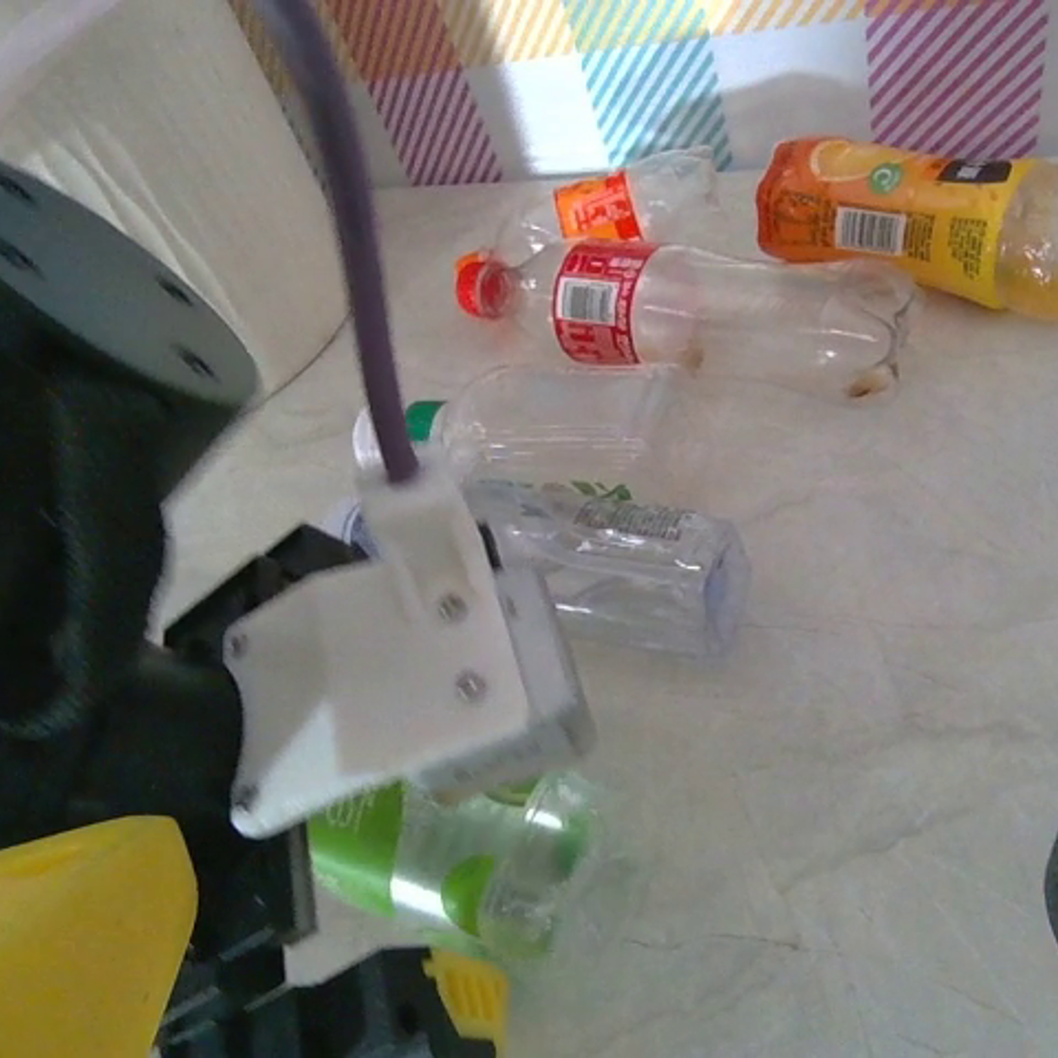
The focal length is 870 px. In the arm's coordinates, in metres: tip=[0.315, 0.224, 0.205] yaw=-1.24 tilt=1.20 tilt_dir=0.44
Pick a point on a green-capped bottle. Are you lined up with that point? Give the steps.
Green-capped bottle: pixel (552, 419)
Going straight down, the gripper lands: below the picture
Gap right in the picture ≈ -0.062 m
Gap up in the picture ≈ 0.234 m
Picture right, in the arm's axes = (cos(yaw), sin(yaw)) = (cos(-1.24), sin(-1.24)) = (0.325, -0.946)
Picture up, in the arm's axes = (-sin(yaw), cos(yaw)) = (0.946, 0.325)
Move = gap right × picture right + gap up × picture up = -0.062 × (0.325, -0.946) + 0.234 × (0.946, 0.325) = (0.201, 0.135) m
Goal = tip + move = (0.315, 0.224) + (0.201, 0.135) = (0.516, 0.359) m
Distance to move = √(0.201² + 0.135²) = 0.242 m
Lined up (within 0.02 m)? 0.242 ≥ 0.02, so no
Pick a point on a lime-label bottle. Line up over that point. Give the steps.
Lime-label bottle: pixel (452, 849)
Going straight down, the gripper lands: below the picture
Gap right in the picture ≈ -0.086 m
Gap up in the picture ≈ 0.061 m
Picture right, in the arm's axes = (cos(yaw), sin(yaw)) = (cos(-1.24), sin(-1.24)) = (0.325, -0.946)
Picture up, in the arm's axes = (-sin(yaw), cos(yaw)) = (0.946, 0.325)
Move = gap right × picture right + gap up × picture up = -0.086 × (0.325, -0.946) + 0.061 × (0.946, 0.325) = (0.030, 0.101) m
Goal = tip + move = (0.315, 0.224) + (0.030, 0.101) = (0.345, 0.325) m
Distance to move = √(0.030² + 0.101²) = 0.105 m
Lined up to begin with (within 0.02 m)? 0.105 ≥ 0.02, so no
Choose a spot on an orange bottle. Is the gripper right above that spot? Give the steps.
Orange bottle: pixel (992, 219)
Going straight down, the gripper lands: below the picture
Gap right in the picture ≈ 0.127 m
Gap up in the picture ≈ 0.299 m
Picture right, in the arm's axes = (cos(yaw), sin(yaw)) = (cos(-1.24), sin(-1.24)) = (0.325, -0.946)
Picture up, in the arm's axes = (-sin(yaw), cos(yaw)) = (0.946, 0.325)
Move = gap right × picture right + gap up × picture up = 0.127 × (0.325, -0.946) + 0.299 × (0.946, 0.325) = (0.324, -0.023) m
Goal = tip + move = (0.315, 0.224) + (0.324, -0.023) = (0.639, 0.201) m
Distance to move = √(0.324² + (-0.023)²) = 0.325 m
Lined up (within 0.02 m)? 0.325 ≥ 0.02, so no
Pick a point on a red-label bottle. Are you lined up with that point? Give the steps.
Red-label bottle: pixel (684, 309)
Going straight down, the gripper lands: below the picture
Gap right in the picture ≈ -0.005 m
Gap up in the picture ≈ 0.299 m
Picture right, in the arm's axes = (cos(yaw), sin(yaw)) = (cos(-1.24), sin(-1.24)) = (0.325, -0.946)
Picture up, in the arm's axes = (-sin(yaw), cos(yaw)) = (0.946, 0.325)
Move = gap right × picture right + gap up × picture up = -0.005 × (0.325, -0.946) + 0.299 × (0.946, 0.325) = (0.281, 0.102) m
Goal = tip + move = (0.315, 0.224) + (0.281, 0.102) = (0.596, 0.326) m
Distance to move = √(0.281² + 0.102²) = 0.299 m
Lined up (within 0.02 m)? 0.299 ≥ 0.02, so no
